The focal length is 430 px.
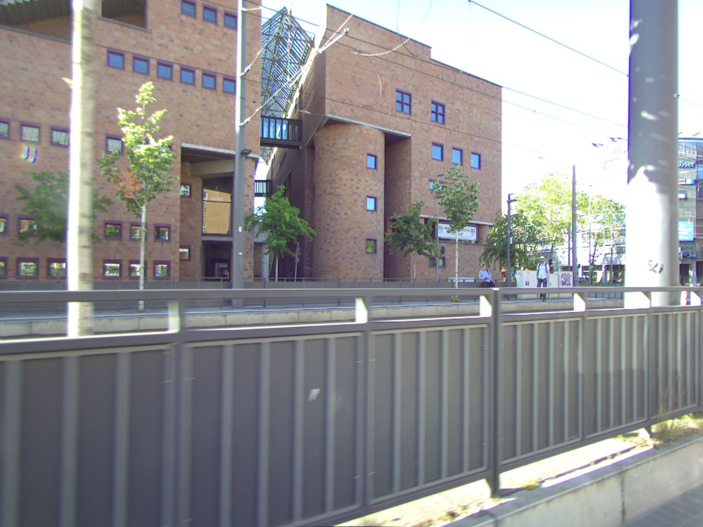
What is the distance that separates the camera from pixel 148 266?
24.0 metres

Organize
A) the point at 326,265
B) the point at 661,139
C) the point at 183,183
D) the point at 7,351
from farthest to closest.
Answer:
the point at 326,265 → the point at 183,183 → the point at 7,351 → the point at 661,139

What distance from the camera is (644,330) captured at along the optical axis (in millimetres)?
2801

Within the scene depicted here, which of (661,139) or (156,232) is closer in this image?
(661,139)

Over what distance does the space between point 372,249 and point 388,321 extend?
926 inches

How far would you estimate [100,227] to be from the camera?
22882mm

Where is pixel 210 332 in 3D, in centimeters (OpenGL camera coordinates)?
(-303, -142, -934)

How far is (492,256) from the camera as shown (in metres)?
37.6

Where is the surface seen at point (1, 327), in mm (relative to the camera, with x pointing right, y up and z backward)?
(-7088, -1240, -8838)

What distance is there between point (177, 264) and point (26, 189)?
310 inches

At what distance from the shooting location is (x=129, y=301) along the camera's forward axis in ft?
40.9

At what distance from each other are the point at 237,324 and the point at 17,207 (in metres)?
17.3

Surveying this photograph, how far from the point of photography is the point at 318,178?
35381 mm

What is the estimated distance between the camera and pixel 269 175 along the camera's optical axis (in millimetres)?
72330

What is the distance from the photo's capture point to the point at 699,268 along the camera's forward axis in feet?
254

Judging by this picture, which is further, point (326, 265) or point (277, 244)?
point (326, 265)

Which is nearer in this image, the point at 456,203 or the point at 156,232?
the point at 456,203

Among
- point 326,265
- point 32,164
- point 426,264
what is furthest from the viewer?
point 426,264

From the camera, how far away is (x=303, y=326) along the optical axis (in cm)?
1081

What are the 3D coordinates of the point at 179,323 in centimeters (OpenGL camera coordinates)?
(-416, -140, -1053)

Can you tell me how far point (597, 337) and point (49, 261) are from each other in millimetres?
25642

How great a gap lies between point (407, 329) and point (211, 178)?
29.2 m

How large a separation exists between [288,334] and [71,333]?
4646 millimetres
